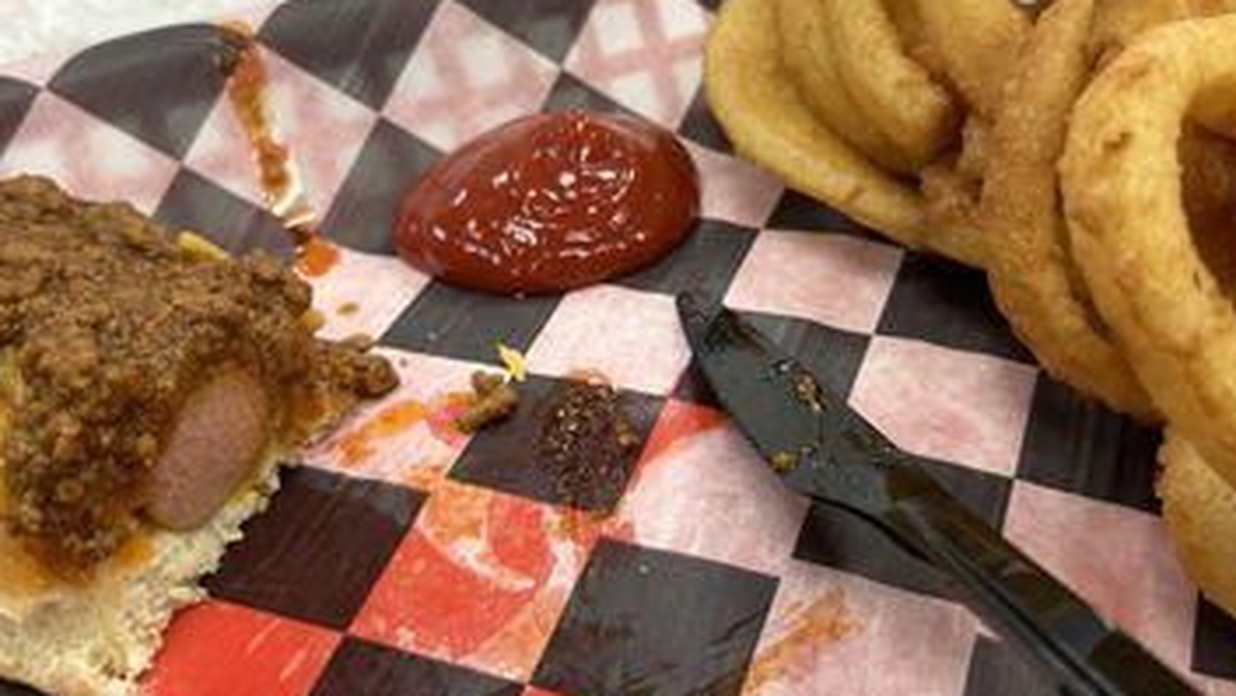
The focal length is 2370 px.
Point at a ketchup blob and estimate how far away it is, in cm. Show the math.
Position in the image: (551, 204)
Opposite edges: (397, 236), (695, 176)
Span in pixels = √((695 - 397)² + (236 - 176)²) = 304 px
Real span ≈ 5.3 cm
Depth = focal length · real span / span in pixels = 2370 · 5.3 / 304 = 41.3 cm
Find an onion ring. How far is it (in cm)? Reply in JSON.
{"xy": [1195, 302], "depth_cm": 30.3}
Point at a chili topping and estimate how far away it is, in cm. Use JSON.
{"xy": [75, 334], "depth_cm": 35.2}
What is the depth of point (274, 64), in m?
0.429
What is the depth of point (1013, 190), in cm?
34.5
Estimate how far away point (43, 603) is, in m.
0.348
